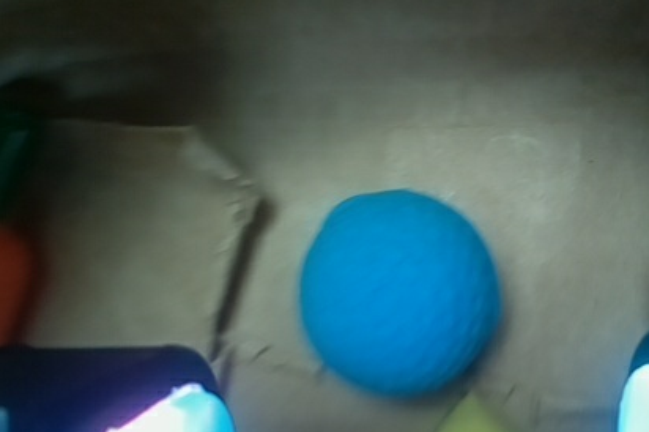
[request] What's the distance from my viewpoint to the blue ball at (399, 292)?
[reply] 0.095 metres.
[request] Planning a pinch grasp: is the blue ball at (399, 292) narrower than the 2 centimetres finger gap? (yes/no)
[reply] No.
